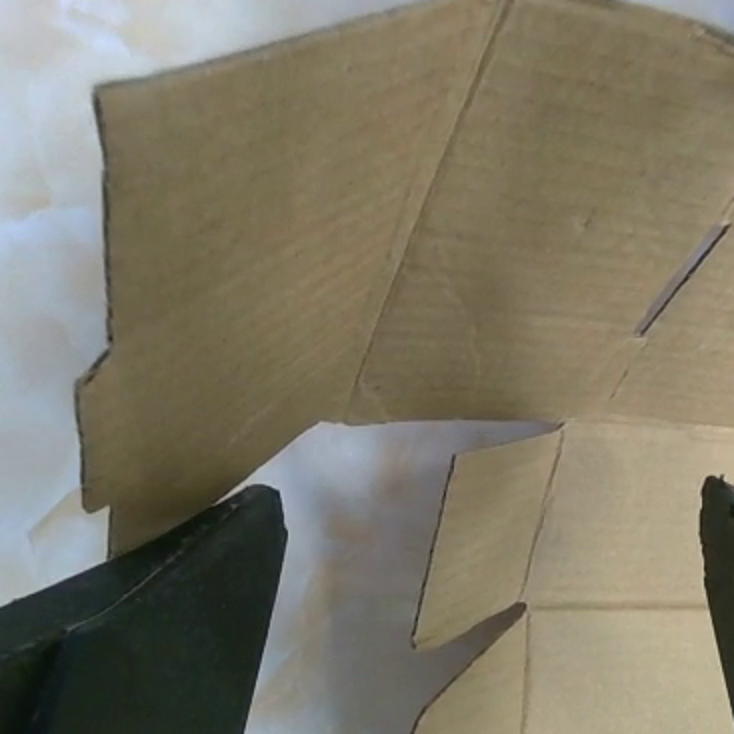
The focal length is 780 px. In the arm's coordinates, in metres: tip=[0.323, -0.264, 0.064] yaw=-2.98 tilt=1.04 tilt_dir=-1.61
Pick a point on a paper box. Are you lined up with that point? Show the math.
Paper box: pixel (519, 197)
Spot straight below the gripper: (458, 504)
Offset right in the image ≈ -0.007 m, ignoring height (the point only appears right of the landing spot because of the viewpoint)
Offset up in the image ≈ 0.046 m
Image right, in the arm's axes = (cos(yaw), sin(yaw)) = (cos(-2.98), sin(-2.98)) = (-0.987, -0.161)
Image up, in the arm's axes = (-sin(yaw), cos(yaw)) = (0.161, -0.987)
Move = offset right × image right + offset up × image up = -0.007 × (-0.987, -0.161) + 0.046 × (0.161, -0.987) = (0.014, -0.044) m
Goal = tip + move = (0.323, -0.264) + (0.014, -0.044) = (0.337, -0.308) m
Distance to move = √(0.014² + (-0.044)²) = 0.046 m
Lined up (within 0.02 m)? 0.046 ≥ 0.02, so no
